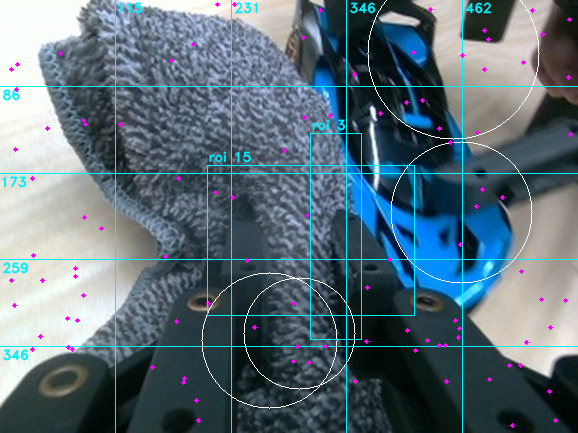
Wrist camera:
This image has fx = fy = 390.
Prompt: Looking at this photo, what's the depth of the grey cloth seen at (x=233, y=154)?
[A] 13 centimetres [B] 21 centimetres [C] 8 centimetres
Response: [C] 8 centimetres

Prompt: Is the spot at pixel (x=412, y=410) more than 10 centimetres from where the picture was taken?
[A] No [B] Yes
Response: [A] No

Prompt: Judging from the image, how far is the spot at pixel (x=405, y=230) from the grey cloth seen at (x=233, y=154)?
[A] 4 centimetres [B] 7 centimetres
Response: [B] 7 centimetres

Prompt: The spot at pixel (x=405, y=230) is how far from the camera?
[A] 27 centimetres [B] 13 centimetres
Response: [B] 13 centimetres

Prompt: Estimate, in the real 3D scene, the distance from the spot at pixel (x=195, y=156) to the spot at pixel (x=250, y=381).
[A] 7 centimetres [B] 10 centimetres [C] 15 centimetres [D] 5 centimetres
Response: [D] 5 centimetres

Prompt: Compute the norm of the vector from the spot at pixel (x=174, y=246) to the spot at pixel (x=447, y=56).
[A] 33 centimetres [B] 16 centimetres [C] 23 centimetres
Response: [C] 23 centimetres

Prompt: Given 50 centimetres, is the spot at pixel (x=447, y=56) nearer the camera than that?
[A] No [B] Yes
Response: [B] Yes

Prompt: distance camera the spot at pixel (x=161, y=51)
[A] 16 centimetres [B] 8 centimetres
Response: [B] 8 centimetres

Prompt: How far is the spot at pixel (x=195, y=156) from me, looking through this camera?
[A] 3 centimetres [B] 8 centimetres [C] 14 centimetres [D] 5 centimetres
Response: [B] 8 centimetres

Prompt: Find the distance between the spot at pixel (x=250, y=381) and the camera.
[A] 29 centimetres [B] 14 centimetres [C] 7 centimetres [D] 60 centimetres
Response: [C] 7 centimetres

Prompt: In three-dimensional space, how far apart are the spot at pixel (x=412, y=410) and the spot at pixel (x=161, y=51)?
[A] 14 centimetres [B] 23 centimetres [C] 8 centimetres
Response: [C] 8 centimetres

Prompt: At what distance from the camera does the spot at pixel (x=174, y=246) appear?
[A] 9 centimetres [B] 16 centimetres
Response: [A] 9 centimetres

